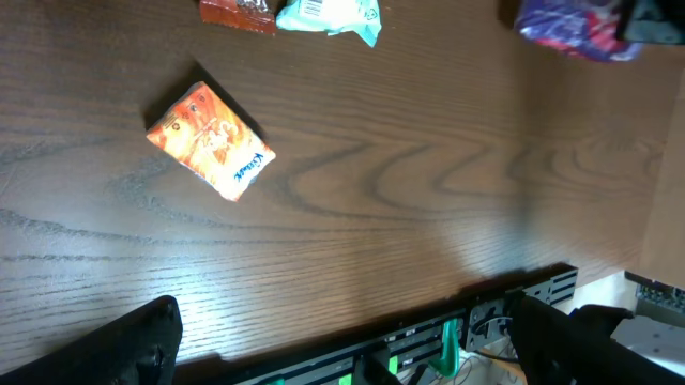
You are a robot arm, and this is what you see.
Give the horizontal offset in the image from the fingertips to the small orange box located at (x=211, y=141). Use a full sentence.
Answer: The TCP must translate sideways to align with the small orange box, by 91 mm left.
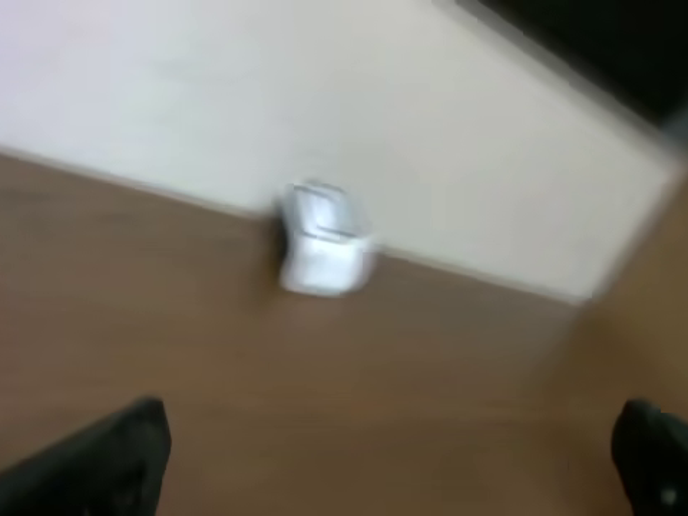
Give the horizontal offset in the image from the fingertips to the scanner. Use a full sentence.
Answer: The TCP must translate sideways to align with the scanner, by 72 mm left.
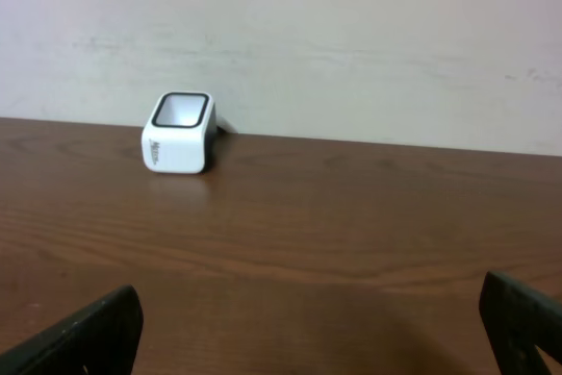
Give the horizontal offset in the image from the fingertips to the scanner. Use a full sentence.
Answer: The TCP must translate sideways to align with the scanner, by 167 mm left.
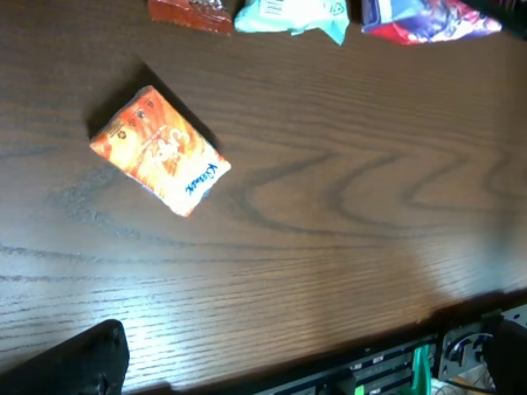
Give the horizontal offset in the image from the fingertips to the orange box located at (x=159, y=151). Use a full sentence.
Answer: The TCP must translate sideways to align with the orange box, by 92 mm left.
